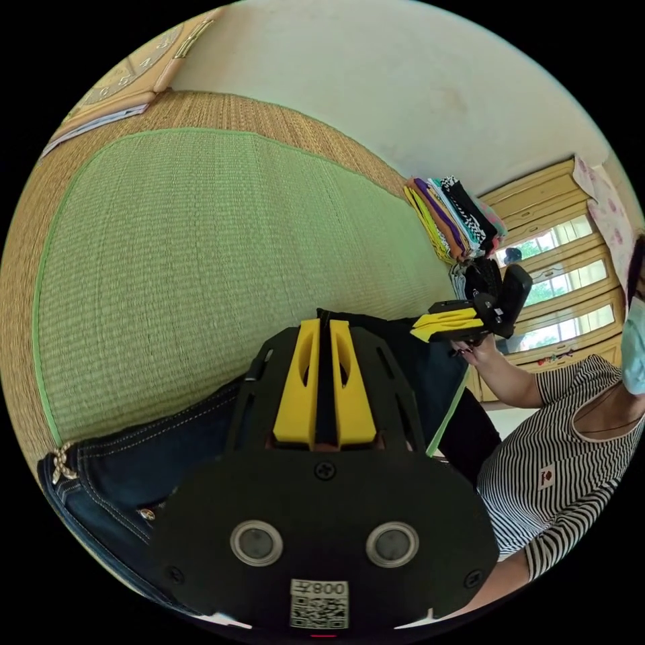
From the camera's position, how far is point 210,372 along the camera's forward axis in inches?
7.87

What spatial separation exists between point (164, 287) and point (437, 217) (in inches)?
47.88

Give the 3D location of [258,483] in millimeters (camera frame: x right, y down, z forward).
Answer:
(-20, 47, 43)

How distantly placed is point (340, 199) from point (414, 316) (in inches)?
15.74

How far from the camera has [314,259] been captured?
0.341 metres

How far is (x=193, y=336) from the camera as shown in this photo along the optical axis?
19.7cm

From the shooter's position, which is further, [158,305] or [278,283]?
[278,283]

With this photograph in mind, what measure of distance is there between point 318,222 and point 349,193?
0.229 m

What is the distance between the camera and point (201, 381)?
0.627 ft

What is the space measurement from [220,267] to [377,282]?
13.83 inches

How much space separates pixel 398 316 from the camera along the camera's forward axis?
1.546ft

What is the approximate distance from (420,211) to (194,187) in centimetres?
111.7

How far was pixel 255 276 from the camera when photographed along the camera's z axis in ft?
0.866

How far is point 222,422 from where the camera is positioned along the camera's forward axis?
6.18 inches

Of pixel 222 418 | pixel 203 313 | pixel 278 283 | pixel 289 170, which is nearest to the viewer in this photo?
pixel 222 418

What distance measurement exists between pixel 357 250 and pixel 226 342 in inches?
14.10

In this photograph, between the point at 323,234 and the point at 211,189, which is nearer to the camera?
the point at 211,189

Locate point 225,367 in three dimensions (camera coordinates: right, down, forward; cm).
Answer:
(-12.5, 4.9, 21.3)

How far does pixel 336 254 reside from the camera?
1.249 ft

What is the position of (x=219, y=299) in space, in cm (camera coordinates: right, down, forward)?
(-14.1, -3.9, 22.6)

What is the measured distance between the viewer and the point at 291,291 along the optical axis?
29.6cm

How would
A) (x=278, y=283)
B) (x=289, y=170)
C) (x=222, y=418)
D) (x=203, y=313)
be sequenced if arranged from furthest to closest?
1. (x=289, y=170)
2. (x=278, y=283)
3. (x=203, y=313)
4. (x=222, y=418)

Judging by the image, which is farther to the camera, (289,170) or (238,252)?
(289,170)
